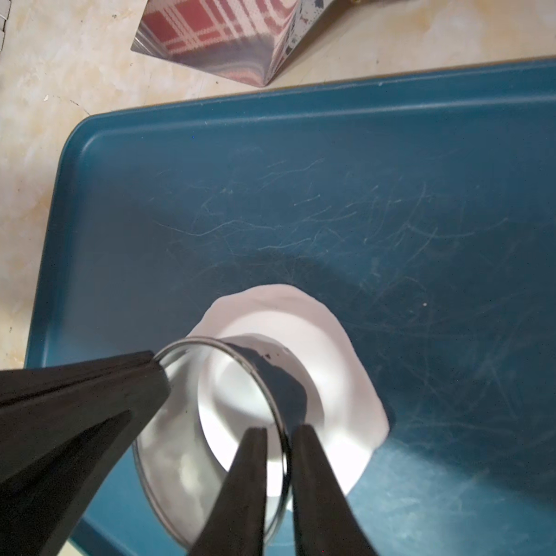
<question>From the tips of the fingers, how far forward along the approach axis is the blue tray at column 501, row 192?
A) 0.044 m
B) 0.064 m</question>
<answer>B)</answer>
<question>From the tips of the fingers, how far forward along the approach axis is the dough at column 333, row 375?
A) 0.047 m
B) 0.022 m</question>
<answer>A)</answer>
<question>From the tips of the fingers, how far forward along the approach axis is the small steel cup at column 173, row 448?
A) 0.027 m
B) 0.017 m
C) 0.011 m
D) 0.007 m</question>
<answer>A)</answer>
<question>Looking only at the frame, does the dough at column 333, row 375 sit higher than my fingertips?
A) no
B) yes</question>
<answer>B)</answer>
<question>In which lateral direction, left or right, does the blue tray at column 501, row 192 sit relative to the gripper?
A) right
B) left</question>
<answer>A)</answer>
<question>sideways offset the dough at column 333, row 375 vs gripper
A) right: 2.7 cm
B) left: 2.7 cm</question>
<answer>A)</answer>
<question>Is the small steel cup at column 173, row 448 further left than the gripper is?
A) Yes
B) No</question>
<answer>A)</answer>
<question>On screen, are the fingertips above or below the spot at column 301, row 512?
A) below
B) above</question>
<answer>B)</answer>
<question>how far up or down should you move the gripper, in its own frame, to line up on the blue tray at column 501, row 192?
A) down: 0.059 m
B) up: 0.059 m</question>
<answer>B)</answer>
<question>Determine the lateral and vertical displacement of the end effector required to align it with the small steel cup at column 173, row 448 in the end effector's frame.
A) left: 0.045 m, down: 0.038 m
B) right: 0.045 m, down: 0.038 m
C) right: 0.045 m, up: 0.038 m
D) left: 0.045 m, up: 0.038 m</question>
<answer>A)</answer>
